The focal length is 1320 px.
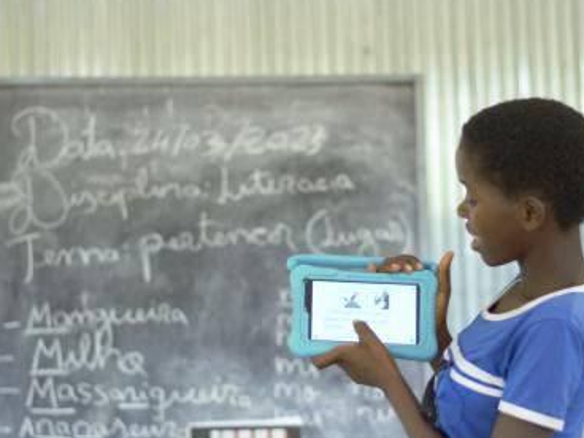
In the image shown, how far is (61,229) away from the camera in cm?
344

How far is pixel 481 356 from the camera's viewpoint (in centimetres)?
134

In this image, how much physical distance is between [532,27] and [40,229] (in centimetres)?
379

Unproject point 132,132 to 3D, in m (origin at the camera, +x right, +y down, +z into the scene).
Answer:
(-0.42, -0.23, 3.48)

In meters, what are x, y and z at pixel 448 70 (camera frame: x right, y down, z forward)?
(0.78, -0.74, 6.60)

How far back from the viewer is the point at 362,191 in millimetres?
3382

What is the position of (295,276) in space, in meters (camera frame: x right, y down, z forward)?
(0.00, 0.07, 1.59)

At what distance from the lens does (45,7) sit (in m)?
6.64

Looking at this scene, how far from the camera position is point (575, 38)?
6.60 meters

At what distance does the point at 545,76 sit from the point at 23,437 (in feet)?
13.1

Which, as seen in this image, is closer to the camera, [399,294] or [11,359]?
[399,294]

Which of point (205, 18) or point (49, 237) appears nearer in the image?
point (49, 237)

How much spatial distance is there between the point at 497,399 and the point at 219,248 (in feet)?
6.92

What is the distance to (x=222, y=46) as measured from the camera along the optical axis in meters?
6.60

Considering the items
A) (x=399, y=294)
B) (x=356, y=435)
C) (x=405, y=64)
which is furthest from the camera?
(x=405, y=64)

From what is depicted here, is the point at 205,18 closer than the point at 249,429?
No

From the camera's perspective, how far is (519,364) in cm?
130

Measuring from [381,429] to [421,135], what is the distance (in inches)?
29.6

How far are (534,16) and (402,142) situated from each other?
11.3 ft

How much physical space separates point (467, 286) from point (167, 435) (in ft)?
11.4

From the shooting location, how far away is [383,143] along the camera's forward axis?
134 inches

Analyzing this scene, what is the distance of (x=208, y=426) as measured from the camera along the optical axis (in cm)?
330

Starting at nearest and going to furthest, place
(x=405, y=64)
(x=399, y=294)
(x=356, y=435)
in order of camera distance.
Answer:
(x=399, y=294)
(x=356, y=435)
(x=405, y=64)
